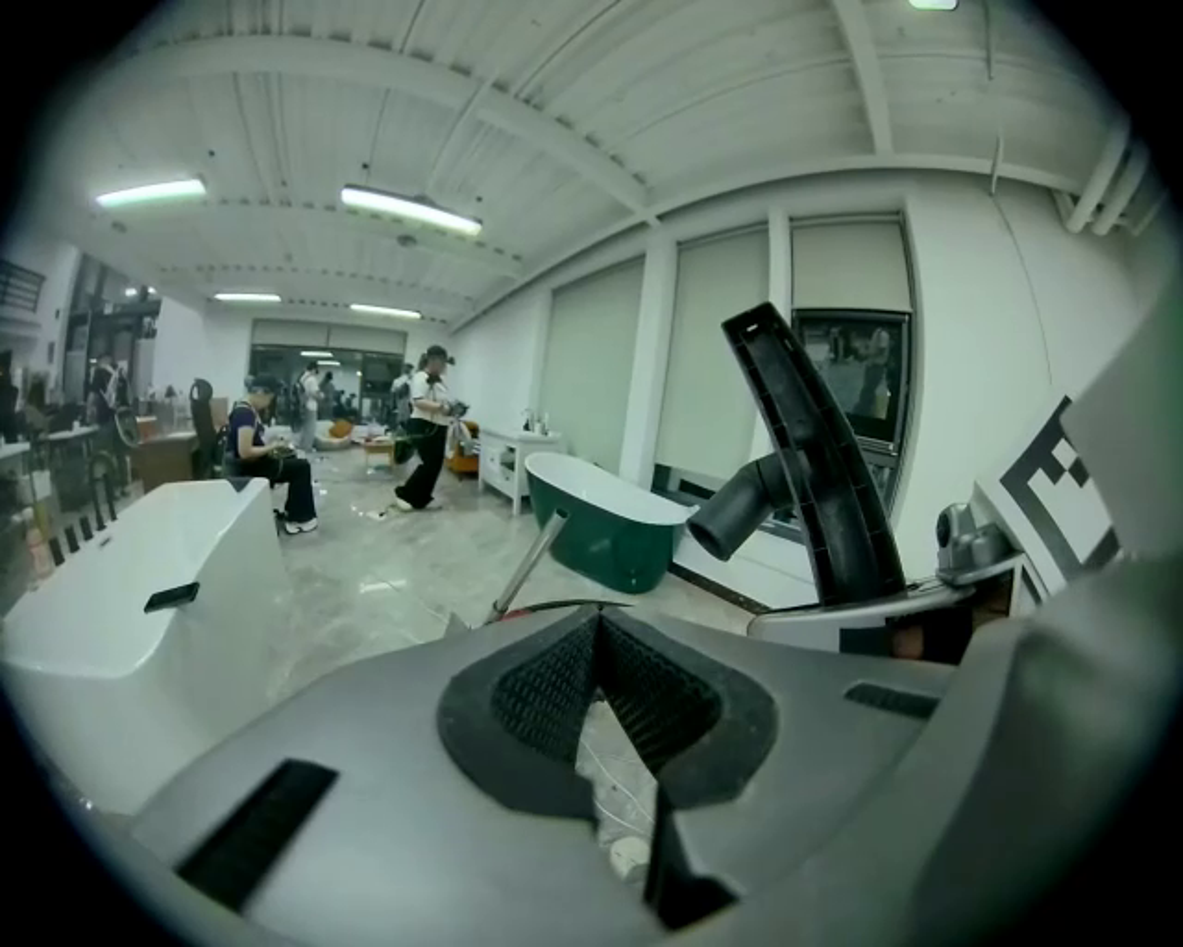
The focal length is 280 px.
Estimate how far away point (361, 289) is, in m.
3.212
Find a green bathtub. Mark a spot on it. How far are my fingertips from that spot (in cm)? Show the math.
Where the fingertips would meet: at (615, 597), depth ≈ 11.0 cm
Green bathtub: at (618, 537), depth ≈ 156.5 cm
Forward = object depth − fingertip depth = 156.5 − 11.0 = 145.5 cm
Right of the fingertips ≈ 11.7 cm
Down from the fingertips ≈ 33.9 cm
Distance = √(forward² + right² + down²) = √(145.5² + 11.7² + 33.9²) = 149.9 cm
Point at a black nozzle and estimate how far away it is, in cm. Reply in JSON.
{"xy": [758, 491], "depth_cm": 16.3}
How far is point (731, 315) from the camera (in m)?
1.723
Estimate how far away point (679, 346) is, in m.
2.039
